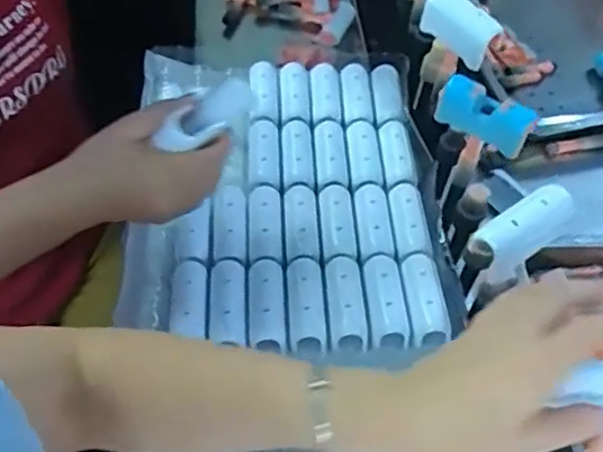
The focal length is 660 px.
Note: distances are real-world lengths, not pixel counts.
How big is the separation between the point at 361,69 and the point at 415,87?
7.5 cm

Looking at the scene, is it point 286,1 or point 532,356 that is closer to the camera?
point 532,356

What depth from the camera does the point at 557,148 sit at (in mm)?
850

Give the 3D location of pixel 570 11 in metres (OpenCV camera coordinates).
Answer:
(0.657, -0.524, 1.656)

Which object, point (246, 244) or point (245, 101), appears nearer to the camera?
point (246, 244)

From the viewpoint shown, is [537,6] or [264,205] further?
[537,6]

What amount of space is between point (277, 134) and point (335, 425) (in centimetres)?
33.9

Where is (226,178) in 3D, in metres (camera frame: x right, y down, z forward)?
(-0.068, -0.043, 0.594)

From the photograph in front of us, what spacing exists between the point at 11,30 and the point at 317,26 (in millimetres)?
460

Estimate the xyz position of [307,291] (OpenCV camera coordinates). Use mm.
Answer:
(5, 52, 526)

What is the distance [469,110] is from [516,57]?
1.527 ft

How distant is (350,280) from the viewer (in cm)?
54.0

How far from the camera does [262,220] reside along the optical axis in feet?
1.88

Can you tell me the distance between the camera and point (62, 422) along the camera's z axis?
0.36 metres

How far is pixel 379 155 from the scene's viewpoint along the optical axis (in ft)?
2.06

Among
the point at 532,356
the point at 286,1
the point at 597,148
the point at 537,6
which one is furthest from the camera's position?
the point at 537,6

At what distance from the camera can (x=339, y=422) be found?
0.37 m

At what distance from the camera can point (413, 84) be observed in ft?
2.38

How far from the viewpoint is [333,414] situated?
37.4 centimetres

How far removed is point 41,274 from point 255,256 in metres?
0.28

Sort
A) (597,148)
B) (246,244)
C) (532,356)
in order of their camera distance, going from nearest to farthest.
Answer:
(532,356), (246,244), (597,148)

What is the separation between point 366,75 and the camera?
68.1cm

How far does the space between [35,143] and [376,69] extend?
1.158ft
